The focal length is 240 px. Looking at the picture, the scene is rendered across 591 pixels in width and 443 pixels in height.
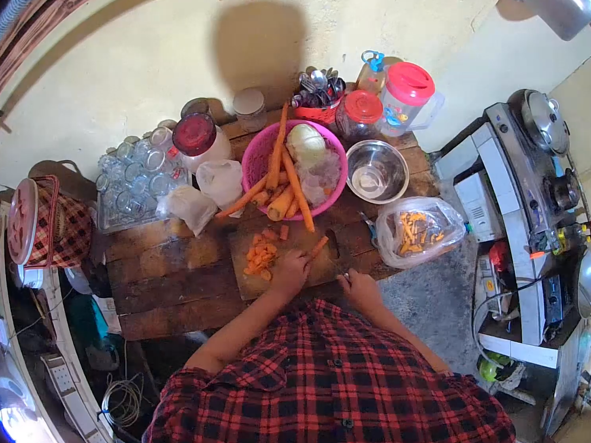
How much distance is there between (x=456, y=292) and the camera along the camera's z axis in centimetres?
137.1

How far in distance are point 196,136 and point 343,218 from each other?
425 millimetres

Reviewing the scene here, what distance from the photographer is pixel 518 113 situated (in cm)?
79.1

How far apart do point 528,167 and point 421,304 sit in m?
1.07

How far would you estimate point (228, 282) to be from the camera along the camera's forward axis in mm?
590

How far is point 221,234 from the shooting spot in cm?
63.2

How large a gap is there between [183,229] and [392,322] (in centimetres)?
58.9

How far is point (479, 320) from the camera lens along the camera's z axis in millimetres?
1306

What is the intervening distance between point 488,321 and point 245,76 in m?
2.05

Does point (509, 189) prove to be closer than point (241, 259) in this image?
No

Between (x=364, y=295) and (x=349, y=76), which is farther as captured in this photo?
(x=349, y=76)

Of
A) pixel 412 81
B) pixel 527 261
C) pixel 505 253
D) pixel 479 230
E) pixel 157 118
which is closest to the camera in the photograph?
pixel 412 81

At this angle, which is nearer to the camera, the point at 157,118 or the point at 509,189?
the point at 157,118

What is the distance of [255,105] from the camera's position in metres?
0.62

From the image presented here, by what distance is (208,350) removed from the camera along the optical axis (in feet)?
1.18

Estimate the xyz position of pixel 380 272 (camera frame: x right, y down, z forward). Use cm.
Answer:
(22.5, 13.8, 61.8)

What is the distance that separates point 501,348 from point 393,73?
1.83 m

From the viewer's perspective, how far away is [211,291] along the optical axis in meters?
0.58

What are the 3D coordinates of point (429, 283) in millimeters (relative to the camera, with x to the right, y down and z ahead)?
(867, 415, 1386)

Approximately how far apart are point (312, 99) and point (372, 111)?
0.528ft

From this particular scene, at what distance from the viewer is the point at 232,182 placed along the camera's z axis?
550mm

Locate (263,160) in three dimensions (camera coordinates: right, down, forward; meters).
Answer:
(-0.089, -0.169, 0.663)

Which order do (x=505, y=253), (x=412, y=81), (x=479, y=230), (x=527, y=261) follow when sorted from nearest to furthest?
1. (x=412, y=81)
2. (x=527, y=261)
3. (x=505, y=253)
4. (x=479, y=230)
